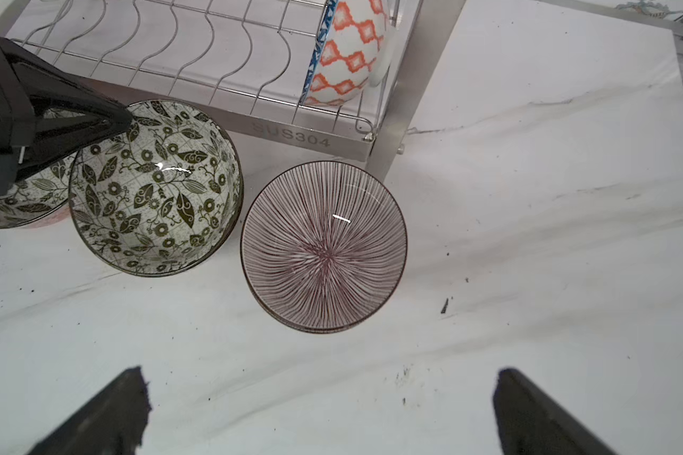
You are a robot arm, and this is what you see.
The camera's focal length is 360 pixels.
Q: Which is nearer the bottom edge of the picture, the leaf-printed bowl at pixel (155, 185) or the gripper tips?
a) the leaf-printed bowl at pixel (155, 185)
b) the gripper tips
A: b
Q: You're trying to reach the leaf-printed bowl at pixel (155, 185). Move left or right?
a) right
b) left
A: b
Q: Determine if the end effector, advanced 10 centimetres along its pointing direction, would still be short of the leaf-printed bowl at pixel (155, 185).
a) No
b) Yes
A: b
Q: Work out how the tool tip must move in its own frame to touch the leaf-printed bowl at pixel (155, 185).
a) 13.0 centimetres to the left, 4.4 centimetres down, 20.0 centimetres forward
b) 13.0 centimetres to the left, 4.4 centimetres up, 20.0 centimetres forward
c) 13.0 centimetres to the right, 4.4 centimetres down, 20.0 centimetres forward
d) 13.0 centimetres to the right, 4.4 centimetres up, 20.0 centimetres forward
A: a
